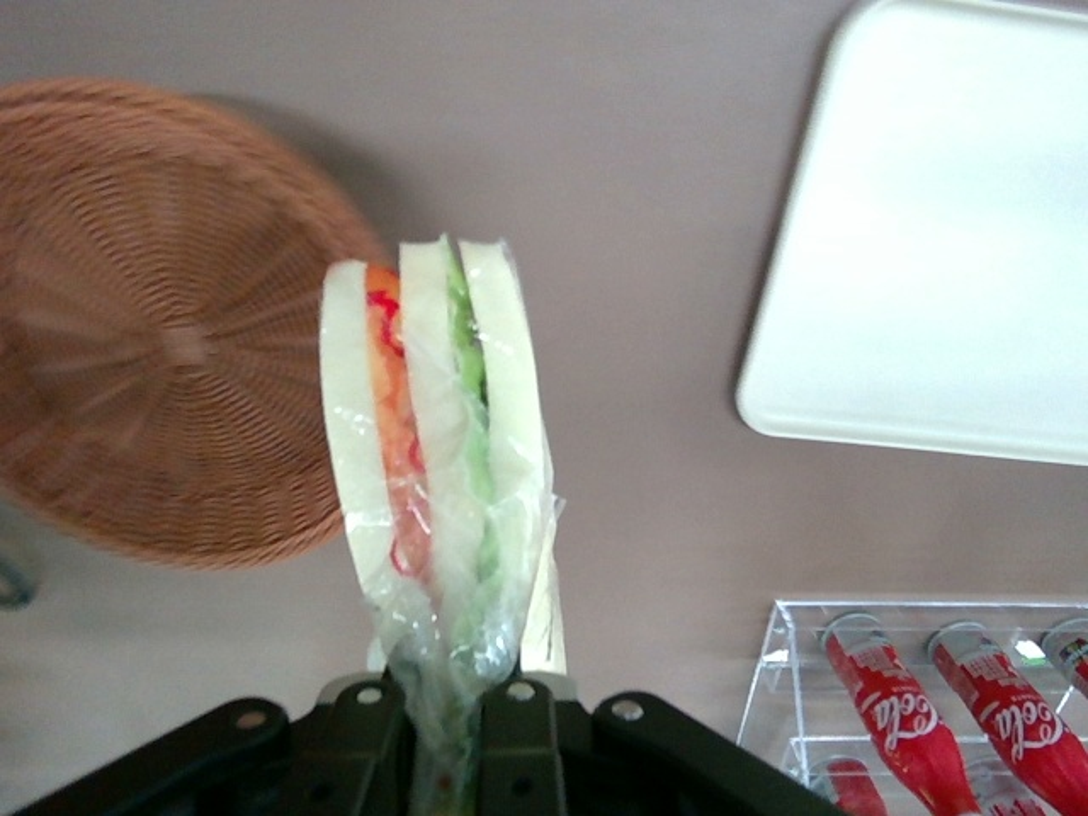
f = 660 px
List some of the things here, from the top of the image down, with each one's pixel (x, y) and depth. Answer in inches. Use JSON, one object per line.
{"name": "brown wicker basket", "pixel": [165, 259], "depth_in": 15.2}
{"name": "white plastic tray", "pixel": [927, 284], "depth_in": 16.5}
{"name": "red soda bottle", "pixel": [906, 731], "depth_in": 17.6}
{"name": "red soda bottle", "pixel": [1031, 738], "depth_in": 17.7}
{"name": "red soda bottle", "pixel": [845, 782], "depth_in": 21.2}

